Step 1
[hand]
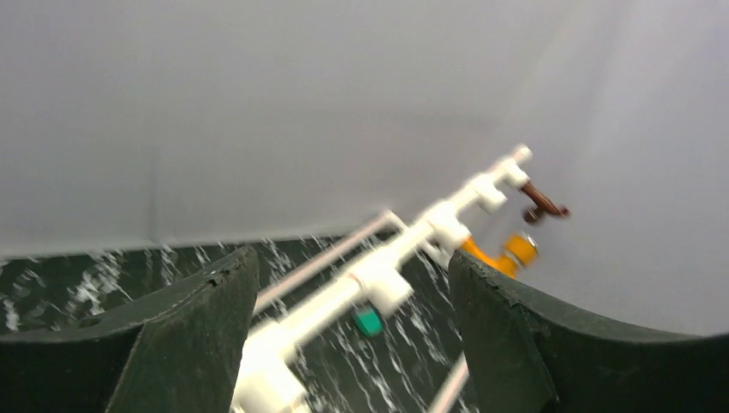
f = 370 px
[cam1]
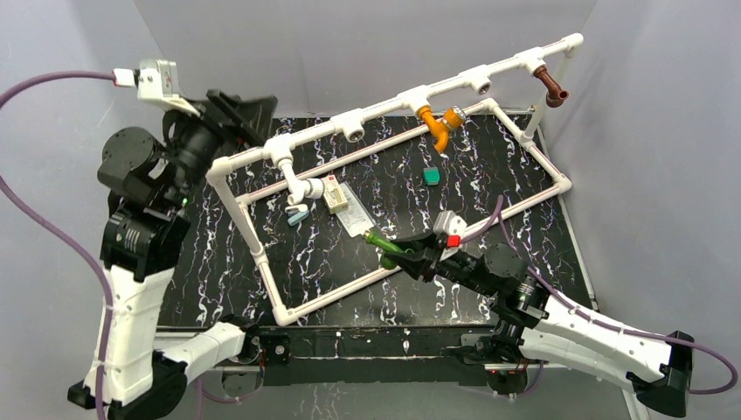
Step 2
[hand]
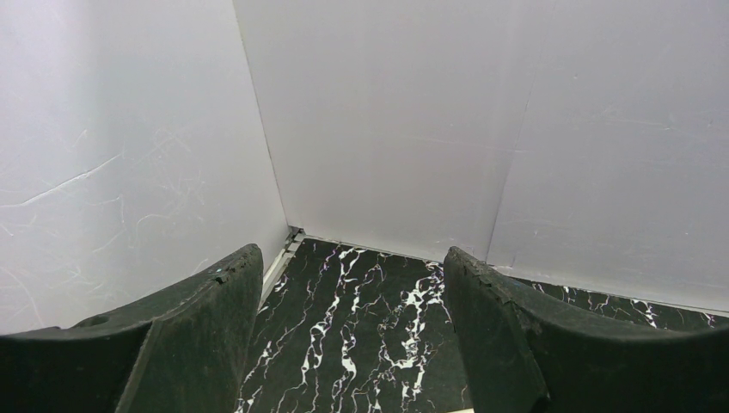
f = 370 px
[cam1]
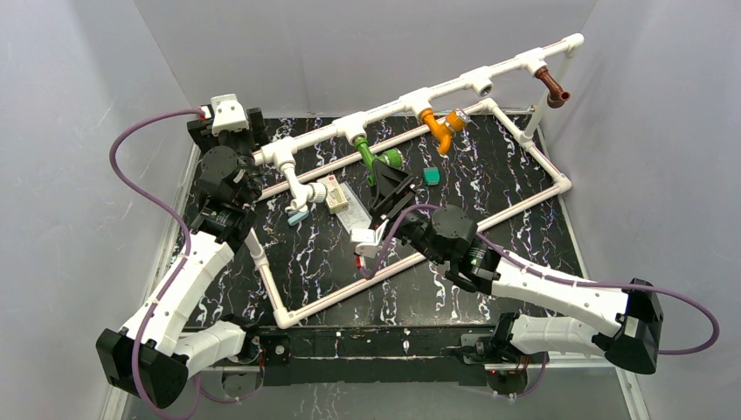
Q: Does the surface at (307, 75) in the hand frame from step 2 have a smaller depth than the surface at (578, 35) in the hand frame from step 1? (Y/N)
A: Y
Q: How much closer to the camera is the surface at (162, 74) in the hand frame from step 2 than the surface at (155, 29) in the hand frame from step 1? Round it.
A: 8 cm
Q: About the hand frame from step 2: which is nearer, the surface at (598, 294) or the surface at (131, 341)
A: the surface at (131, 341)
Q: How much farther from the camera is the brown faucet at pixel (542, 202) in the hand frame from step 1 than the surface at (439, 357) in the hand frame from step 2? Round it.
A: 13 cm
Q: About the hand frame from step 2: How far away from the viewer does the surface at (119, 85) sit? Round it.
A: 38 cm
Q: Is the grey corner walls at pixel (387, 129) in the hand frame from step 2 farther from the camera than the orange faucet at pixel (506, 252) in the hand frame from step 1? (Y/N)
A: Y
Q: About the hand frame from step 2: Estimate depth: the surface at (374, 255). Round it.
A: 70 cm
